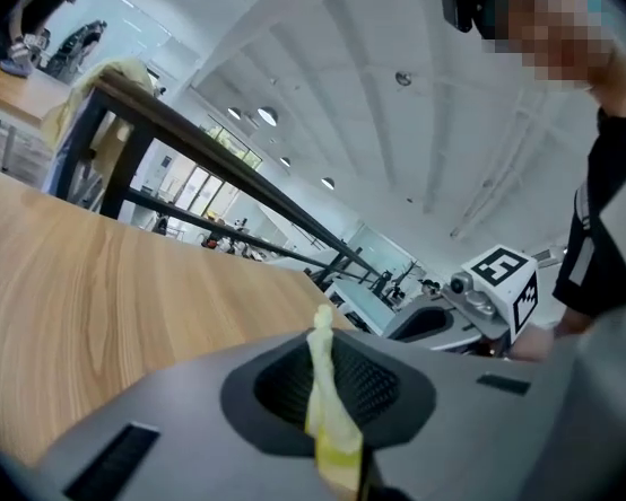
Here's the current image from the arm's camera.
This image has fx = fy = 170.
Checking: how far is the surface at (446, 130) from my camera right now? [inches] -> 79.8 inches
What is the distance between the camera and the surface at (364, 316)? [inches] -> 45.6 inches
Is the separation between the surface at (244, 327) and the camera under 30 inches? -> yes
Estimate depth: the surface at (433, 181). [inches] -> 133.1 inches
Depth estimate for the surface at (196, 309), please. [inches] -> 10.7 inches
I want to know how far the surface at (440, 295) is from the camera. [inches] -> 7.8 inches
